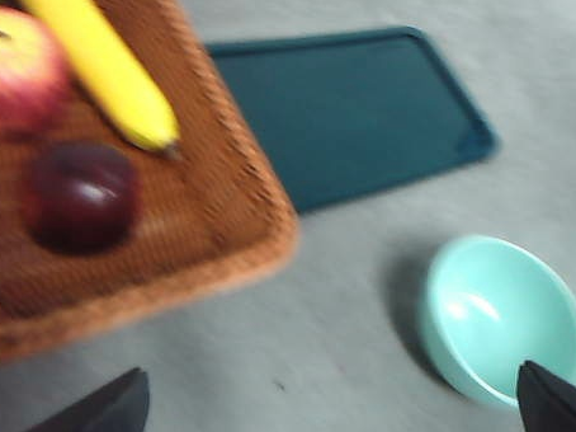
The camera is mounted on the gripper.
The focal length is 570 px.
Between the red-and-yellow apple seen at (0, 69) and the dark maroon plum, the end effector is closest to the dark maroon plum.
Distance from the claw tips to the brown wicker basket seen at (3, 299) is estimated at 26.4 cm.
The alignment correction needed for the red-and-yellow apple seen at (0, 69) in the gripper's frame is 17.8 cm to the left and 4.9 cm up.
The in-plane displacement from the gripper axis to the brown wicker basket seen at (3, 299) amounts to 18.2 cm to the left and 6.9 cm down.
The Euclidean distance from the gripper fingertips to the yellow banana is 30.6 cm.
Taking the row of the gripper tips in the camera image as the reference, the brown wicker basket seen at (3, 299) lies above it.
